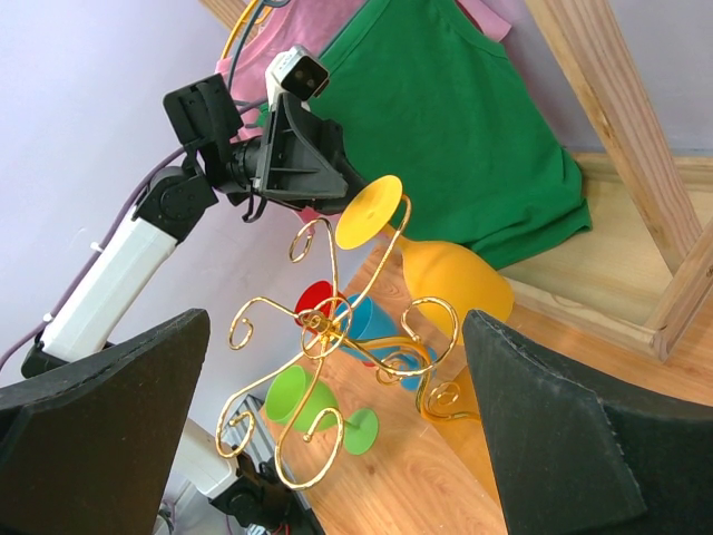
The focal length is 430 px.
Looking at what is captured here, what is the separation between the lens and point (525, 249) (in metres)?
0.659

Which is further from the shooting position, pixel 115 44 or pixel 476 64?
pixel 115 44

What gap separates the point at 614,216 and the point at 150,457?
0.645 m

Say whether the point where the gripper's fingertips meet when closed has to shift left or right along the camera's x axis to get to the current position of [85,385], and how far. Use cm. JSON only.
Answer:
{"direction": "left", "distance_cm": 4.6}

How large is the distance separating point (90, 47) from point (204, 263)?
1.345 feet

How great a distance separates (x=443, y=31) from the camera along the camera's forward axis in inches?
20.93

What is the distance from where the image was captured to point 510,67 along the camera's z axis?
0.563 m

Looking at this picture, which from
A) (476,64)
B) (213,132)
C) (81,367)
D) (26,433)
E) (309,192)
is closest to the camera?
(26,433)

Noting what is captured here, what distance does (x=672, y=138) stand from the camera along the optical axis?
594 mm

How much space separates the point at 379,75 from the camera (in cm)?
56.0

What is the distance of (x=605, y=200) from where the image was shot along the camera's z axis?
61.6cm

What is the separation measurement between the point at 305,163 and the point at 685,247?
0.402 m

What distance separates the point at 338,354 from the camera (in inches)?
33.52

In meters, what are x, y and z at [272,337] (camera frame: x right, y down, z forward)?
(-0.183, 0.164, 0.980)

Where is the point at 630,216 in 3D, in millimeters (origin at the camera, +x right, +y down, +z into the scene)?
(372, -64, 576)

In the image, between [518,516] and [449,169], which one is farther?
[449,169]

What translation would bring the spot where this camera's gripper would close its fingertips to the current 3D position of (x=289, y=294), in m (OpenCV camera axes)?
(-0.137, 0.048, 0.822)

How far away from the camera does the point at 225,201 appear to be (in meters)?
0.853

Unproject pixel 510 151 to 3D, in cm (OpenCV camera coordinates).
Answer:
(23.0, -16.6, 63.0)

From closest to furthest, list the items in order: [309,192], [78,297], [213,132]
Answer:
[309,192] < [213,132] < [78,297]

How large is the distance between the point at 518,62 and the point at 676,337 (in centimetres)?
42.7

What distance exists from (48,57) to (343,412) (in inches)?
29.35

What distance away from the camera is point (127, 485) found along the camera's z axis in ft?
0.323

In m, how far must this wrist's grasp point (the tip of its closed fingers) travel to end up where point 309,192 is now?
0.262

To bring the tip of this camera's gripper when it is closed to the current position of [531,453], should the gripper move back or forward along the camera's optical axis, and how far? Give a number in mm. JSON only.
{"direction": "back", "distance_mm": 53}

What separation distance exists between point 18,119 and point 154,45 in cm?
24.4

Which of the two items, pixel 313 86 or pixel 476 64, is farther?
pixel 476 64
